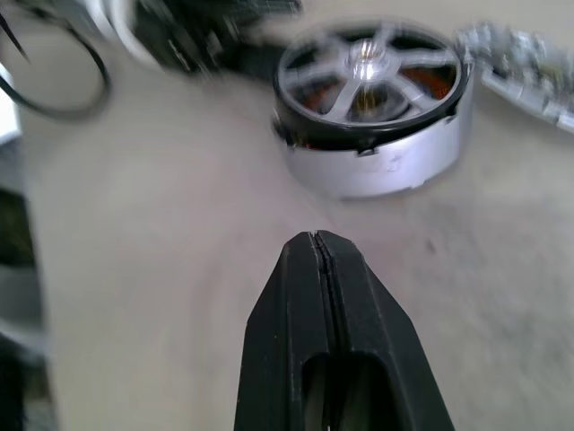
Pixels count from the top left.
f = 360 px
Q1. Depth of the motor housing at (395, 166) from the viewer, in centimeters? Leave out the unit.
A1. 15.3

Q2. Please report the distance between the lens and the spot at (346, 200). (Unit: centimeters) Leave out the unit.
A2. 17.4

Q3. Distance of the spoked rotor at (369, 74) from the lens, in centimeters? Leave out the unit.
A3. 16.4

